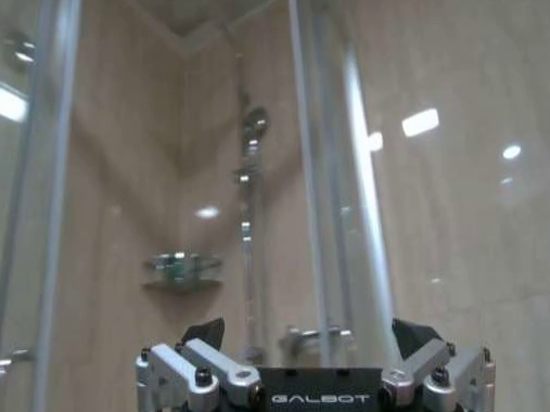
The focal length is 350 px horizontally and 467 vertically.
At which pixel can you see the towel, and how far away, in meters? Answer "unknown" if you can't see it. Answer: unknown
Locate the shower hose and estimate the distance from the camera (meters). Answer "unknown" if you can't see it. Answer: (250, 229), 1.43 m
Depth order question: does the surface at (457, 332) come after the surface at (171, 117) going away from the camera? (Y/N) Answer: N
